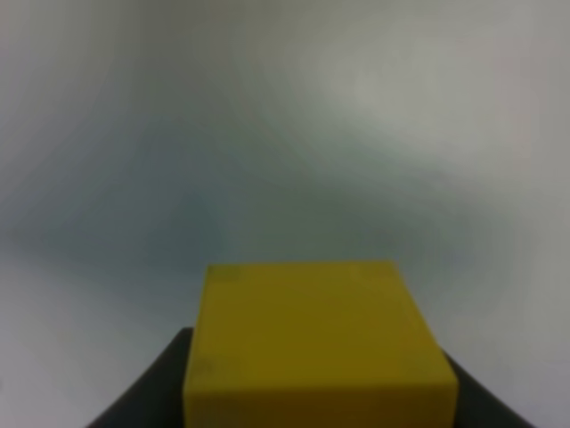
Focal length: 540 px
Tell which is farther away: the surface at (147,351) or the surface at (376,69). surface at (147,351)
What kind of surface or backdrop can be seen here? It is a plain, pale grey surface, blurry and marked with soft bluish-grey shadows.
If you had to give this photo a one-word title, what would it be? Yellow
The yellow cube seen at (317,344) is how far from the camera? Give it in cm. A rough figure will do. Digits only. 9
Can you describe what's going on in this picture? A yellow, block-shaped object sits at the bottom of the frame, with dark parts sticking out on both sides of it. Behind it is a blurry, plain pale grey surface with soft shadows. Nothing else stands out in the view.
